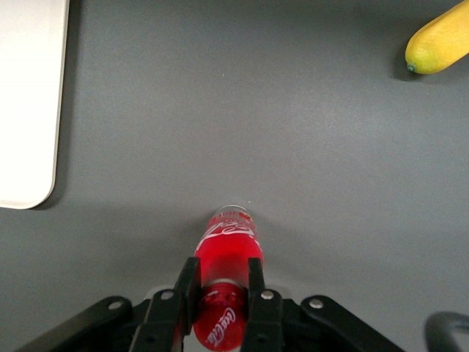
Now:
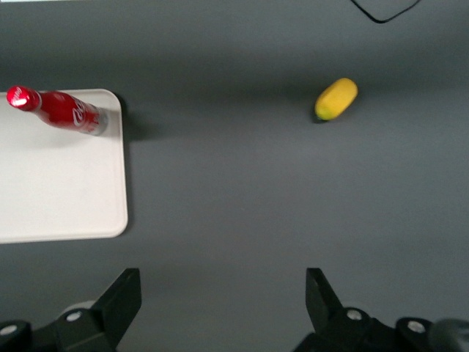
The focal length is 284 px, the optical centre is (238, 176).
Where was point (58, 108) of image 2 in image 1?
out of view
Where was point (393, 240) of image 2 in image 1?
out of view
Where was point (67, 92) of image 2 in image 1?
out of view
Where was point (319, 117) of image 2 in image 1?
[411, 66]
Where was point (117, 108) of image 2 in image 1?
out of view
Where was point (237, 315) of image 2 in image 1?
out of view
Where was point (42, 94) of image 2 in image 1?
out of view
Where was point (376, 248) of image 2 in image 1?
[459, 305]
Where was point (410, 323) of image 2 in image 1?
on the gripper
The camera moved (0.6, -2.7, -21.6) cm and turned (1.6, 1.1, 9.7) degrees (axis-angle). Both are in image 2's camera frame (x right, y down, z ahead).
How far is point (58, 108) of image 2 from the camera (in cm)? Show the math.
In image 1: out of view, so can't triangulate
Estimated depth ≈ 37.8 cm
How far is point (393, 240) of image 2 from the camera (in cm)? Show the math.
In image 1: out of view, so can't triangulate
Estimated depth ≈ 54.4 cm
